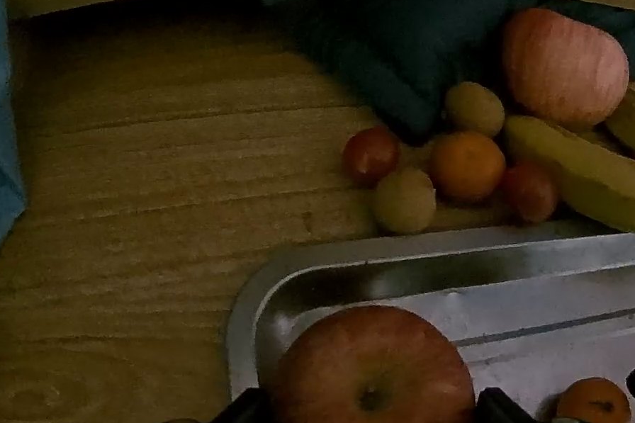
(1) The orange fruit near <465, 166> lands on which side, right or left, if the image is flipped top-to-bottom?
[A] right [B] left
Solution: A
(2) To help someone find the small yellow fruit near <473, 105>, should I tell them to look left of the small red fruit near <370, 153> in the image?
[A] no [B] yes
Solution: A
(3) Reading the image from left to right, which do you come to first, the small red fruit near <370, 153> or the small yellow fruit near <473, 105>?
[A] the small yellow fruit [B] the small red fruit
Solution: B
